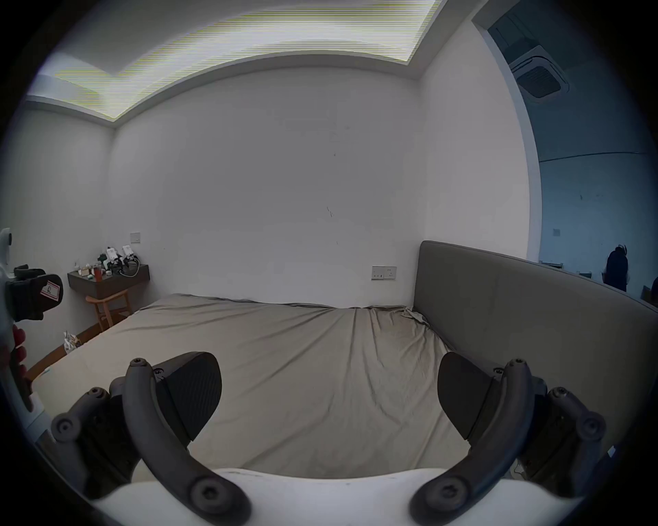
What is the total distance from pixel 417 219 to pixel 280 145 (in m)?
1.07

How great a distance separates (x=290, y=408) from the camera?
509mm

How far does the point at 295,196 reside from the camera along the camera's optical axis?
47.65 inches

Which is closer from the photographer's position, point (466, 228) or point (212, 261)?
point (466, 228)

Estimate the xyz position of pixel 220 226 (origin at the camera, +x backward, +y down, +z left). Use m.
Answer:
(-1.233, -0.261, 0.765)

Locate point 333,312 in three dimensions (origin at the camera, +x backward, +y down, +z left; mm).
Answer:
(-1274, 324, -32)

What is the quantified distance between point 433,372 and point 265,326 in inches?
34.67

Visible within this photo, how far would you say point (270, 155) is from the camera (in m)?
1.15

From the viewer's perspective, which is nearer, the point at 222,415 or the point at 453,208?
the point at 222,415

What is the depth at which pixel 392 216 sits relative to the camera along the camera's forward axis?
4.094 feet

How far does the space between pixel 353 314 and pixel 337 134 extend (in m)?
1.21

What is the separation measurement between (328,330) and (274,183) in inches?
38.61

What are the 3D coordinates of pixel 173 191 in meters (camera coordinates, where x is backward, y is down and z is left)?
(-1.160, -0.570, 1.233)

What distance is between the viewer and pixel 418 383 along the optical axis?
61.0 cm

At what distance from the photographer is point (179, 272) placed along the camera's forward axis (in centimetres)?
128.8

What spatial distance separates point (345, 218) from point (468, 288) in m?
0.84

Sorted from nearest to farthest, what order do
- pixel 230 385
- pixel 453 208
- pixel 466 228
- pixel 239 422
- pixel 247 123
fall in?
pixel 239 422
pixel 230 385
pixel 466 228
pixel 453 208
pixel 247 123

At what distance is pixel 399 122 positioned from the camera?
1110mm

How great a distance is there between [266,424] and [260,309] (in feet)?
2.82

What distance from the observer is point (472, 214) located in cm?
77.5

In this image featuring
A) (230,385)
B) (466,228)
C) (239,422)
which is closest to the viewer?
(239,422)

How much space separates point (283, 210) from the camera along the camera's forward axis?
4.025 feet

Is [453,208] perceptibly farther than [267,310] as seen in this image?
No
